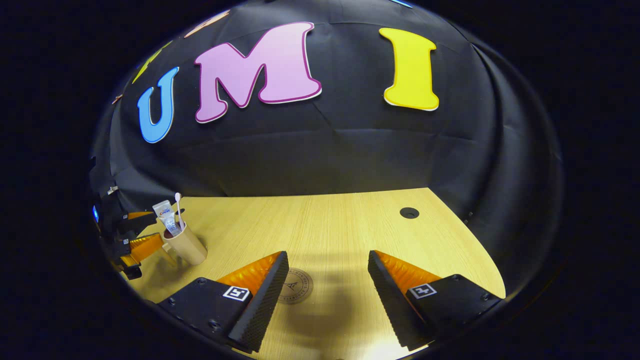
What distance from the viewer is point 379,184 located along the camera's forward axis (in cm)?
48.4

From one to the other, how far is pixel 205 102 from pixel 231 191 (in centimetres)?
36.9

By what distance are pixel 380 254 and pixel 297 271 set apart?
0.193 m

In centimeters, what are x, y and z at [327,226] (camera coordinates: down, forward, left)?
(11.4, 37.0, -1.5)

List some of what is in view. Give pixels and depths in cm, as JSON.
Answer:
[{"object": "wooden desktop", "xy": [340, 225], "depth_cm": 37.2}]

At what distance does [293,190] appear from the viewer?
513 mm

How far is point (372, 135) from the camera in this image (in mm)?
386

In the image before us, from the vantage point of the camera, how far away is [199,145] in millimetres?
400

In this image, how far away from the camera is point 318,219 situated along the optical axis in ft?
1.310

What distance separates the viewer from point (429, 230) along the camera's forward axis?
11.89 inches

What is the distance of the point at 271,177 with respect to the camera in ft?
1.590

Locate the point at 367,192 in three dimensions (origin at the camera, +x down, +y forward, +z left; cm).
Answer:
(2.8, 50.4, -14.8)

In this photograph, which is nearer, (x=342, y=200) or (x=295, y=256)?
(x=295, y=256)

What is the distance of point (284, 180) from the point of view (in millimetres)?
488

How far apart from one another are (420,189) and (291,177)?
0.436 meters

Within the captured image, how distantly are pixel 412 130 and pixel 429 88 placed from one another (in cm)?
15.6

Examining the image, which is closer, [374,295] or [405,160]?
[374,295]
